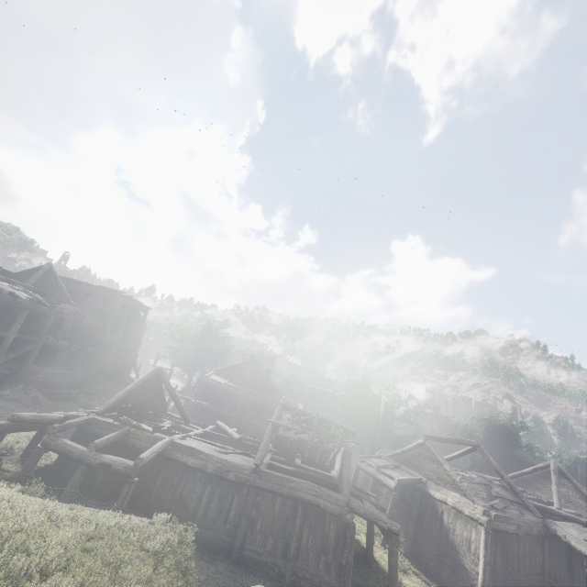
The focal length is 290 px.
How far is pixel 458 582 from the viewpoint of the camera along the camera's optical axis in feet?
53.6

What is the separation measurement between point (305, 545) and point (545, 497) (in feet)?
82.5

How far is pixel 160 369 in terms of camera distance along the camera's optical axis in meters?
20.9

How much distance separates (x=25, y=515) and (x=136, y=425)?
9.63m

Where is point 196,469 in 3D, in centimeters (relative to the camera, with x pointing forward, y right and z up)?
(1433, -472, -857)

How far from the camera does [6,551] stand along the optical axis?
5.02 meters

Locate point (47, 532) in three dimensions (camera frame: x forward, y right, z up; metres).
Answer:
(5.89, -4.94, -4.80)

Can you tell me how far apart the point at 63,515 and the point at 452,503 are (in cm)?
2059

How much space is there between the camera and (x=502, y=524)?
54.6 ft

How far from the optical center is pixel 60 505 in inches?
275

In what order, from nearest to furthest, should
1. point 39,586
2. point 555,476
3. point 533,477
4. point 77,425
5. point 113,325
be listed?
point 39,586 < point 77,425 < point 555,476 < point 533,477 < point 113,325

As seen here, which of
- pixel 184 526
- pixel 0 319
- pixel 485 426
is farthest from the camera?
pixel 485 426

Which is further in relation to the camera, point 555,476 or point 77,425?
point 555,476

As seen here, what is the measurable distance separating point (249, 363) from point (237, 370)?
1655 millimetres

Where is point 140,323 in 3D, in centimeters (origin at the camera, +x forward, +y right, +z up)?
(4300, -2237, -437)

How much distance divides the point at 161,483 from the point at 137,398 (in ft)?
23.3

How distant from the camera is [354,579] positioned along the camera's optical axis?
1458 centimetres

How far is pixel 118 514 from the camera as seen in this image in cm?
740

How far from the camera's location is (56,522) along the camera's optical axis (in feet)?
20.9

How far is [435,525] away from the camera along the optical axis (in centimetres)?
1867

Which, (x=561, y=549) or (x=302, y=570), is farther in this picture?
(x=561, y=549)

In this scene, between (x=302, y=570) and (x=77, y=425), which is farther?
(x=77, y=425)

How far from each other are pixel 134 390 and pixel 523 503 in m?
25.9
